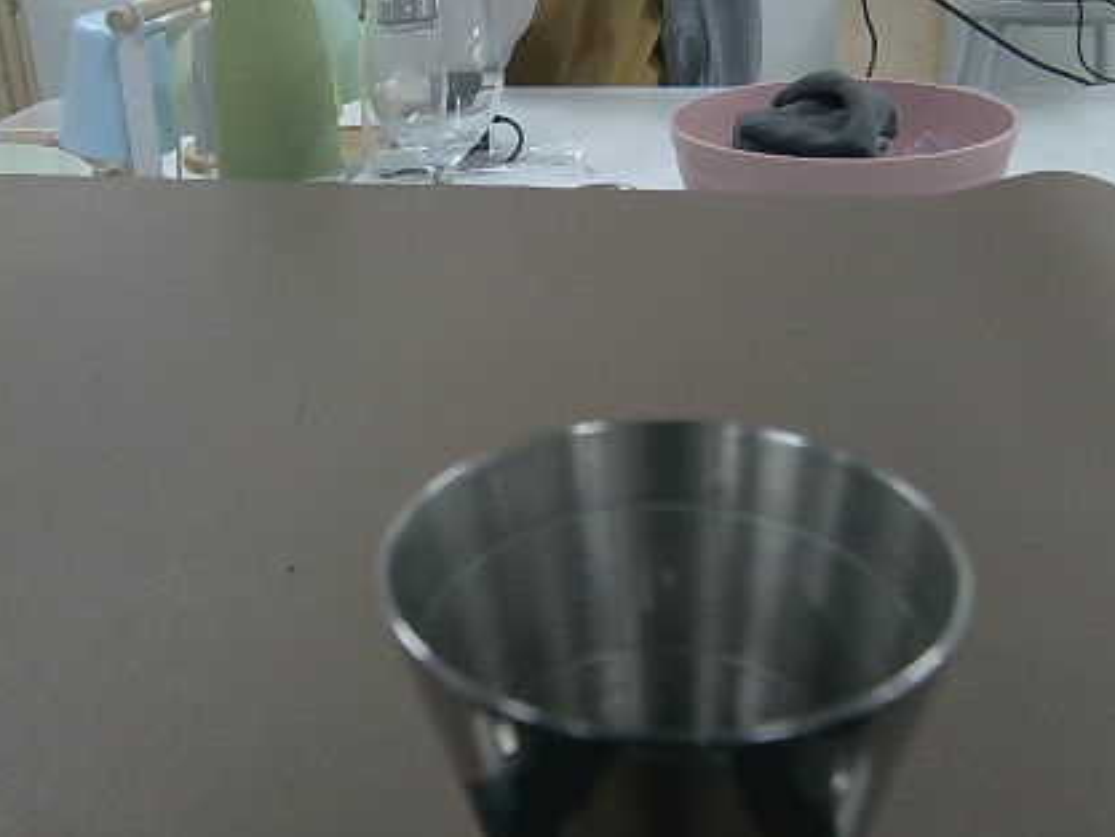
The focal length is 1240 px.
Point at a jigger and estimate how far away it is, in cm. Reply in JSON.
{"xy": [675, 635], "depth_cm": 12.5}
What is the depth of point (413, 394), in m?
0.393
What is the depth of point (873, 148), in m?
0.659
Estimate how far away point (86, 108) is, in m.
0.796
